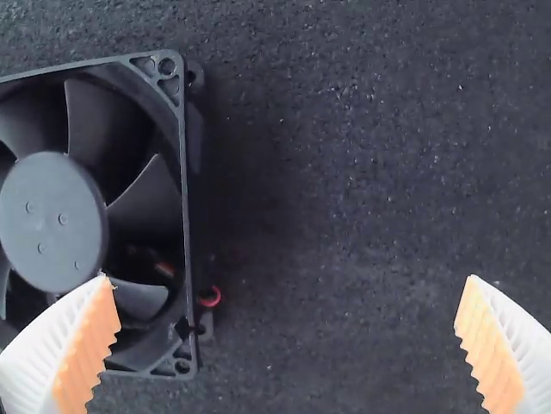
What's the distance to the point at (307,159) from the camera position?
15.1 centimetres
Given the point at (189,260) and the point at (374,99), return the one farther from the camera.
the point at (374,99)
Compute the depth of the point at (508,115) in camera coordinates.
14.6 centimetres
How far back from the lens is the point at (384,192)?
15.3 centimetres
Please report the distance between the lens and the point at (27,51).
14.5 centimetres
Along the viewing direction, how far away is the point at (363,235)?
15.6 centimetres
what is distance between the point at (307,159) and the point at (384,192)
2.7 centimetres
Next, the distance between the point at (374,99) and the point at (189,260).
7.7 centimetres
